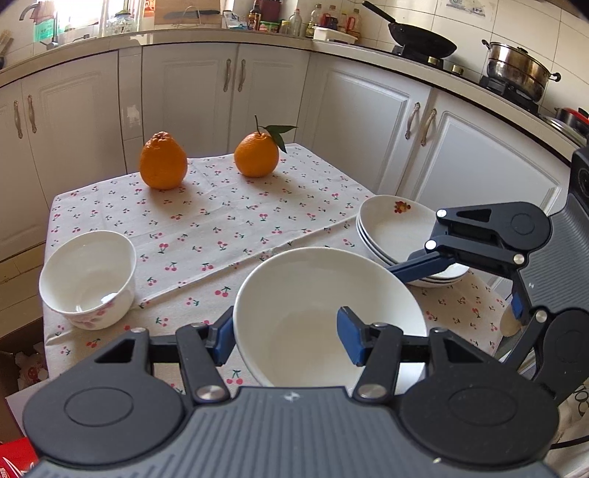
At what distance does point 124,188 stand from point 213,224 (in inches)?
7.38

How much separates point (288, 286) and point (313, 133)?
47.50 inches

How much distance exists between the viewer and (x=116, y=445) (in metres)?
0.033

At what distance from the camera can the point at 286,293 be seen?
0.580 feet

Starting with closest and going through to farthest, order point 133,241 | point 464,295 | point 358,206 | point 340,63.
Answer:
point 133,241 → point 464,295 → point 358,206 → point 340,63

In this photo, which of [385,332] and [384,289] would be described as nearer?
[385,332]

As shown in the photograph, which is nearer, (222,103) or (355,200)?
(355,200)

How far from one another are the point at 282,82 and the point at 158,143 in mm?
952

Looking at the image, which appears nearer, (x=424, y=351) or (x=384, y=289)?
(x=424, y=351)

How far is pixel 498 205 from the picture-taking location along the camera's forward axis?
0.480ft

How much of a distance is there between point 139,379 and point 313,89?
1.322 metres

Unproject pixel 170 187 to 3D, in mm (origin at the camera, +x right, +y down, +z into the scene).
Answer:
(-192, -96, 402)

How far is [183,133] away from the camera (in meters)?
0.975

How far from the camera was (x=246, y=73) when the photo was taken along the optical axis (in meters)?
0.957

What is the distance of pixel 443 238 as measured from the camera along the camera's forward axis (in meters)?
0.160

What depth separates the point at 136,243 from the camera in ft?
1.016

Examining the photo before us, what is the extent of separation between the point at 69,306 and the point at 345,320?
26.4 cm

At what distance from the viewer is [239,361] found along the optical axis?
0.230m

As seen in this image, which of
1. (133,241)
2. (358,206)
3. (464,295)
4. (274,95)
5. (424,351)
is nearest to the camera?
(424,351)

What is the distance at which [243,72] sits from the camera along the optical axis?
0.944 m

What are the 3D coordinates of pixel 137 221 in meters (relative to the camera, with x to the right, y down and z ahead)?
(-0.215, -0.036, 0.341)

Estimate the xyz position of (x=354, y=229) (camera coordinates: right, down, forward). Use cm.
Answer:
(9.7, -2.8, 41.3)

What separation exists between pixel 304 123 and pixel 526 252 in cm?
129.3
